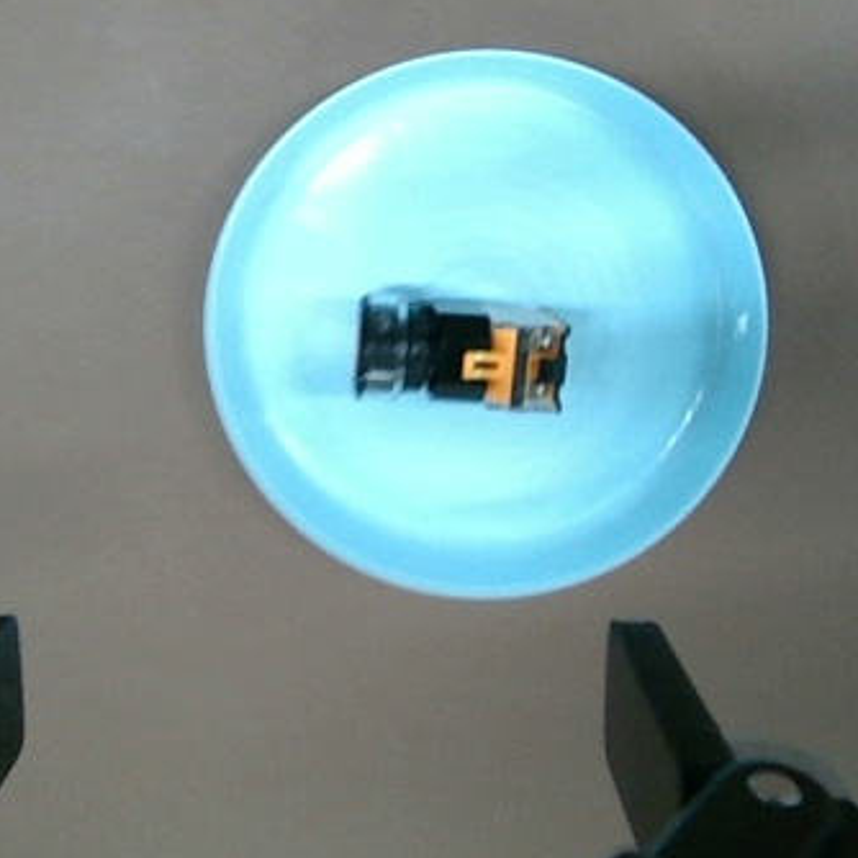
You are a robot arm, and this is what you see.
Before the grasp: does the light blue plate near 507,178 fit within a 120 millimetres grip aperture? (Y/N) N
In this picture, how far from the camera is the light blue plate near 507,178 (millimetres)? 333 millimetres, roughly.
